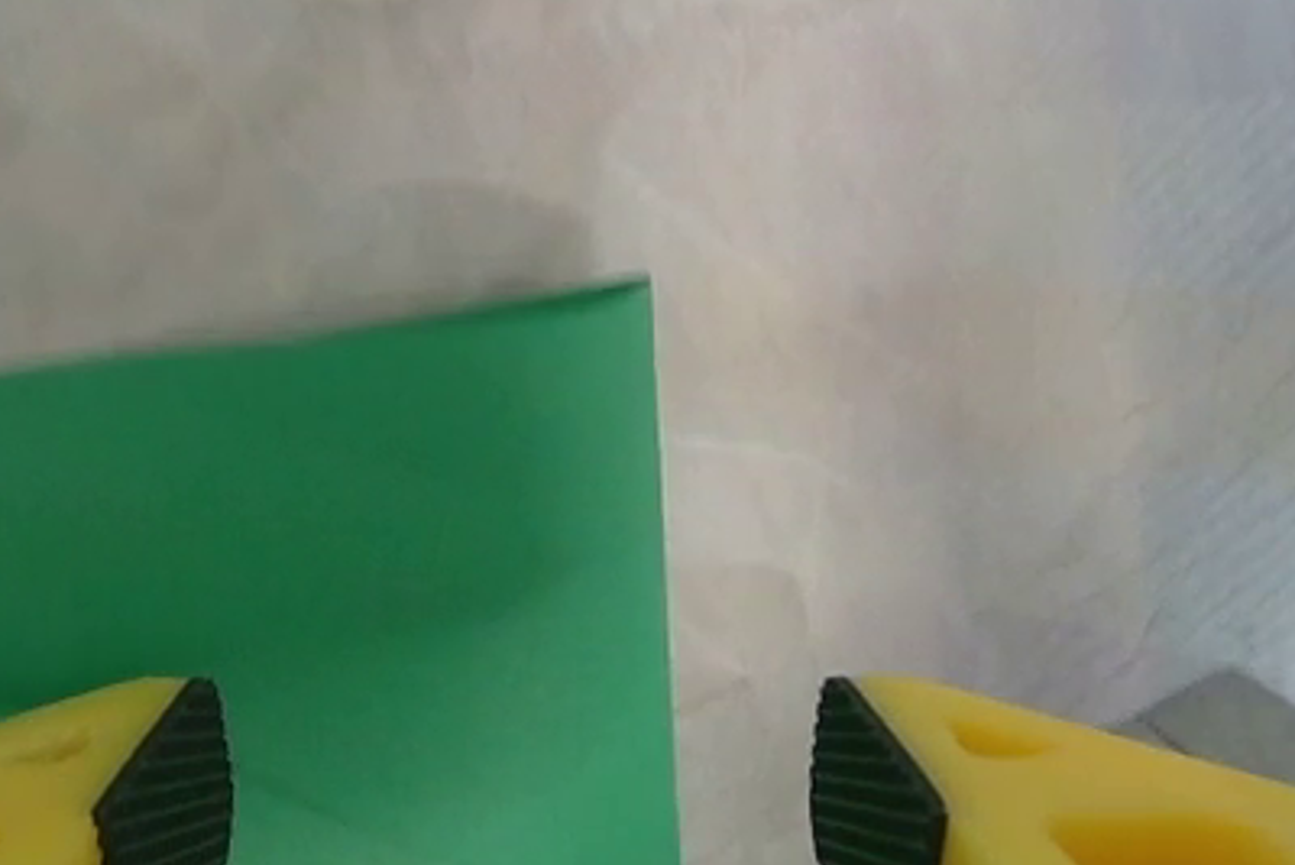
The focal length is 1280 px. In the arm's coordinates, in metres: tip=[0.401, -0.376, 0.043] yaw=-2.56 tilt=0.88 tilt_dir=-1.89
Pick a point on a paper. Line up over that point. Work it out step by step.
Paper: at (234, 532)
Spot straight below the gripper: (347, 683)
Gap right in the image ~ -0.011 m
Gap up in the image ~ 0.014 m
Image right, in the arm's axes = (cos(yaw), sin(yaw)) = (cos(-2.56), sin(-2.56)) = (-0.836, -0.549)
Image up, in the arm's axes = (-sin(yaw), cos(yaw)) = (0.549, -0.836)
Move = gap right * image right + gap up * image up = -0.011 * (-0.836, -0.549) + 0.014 * (0.549, -0.836) = (0.017, -0.006) m
New position = tip + move = (0.401, -0.376) + (0.017, -0.006) = (0.418, -0.382) m
Length of the move = sqrt(0.017**2 + (-0.006)**2) = 0.018 m
Lined up already (within 0.02 m)? 0.018 < 0.02, so yes
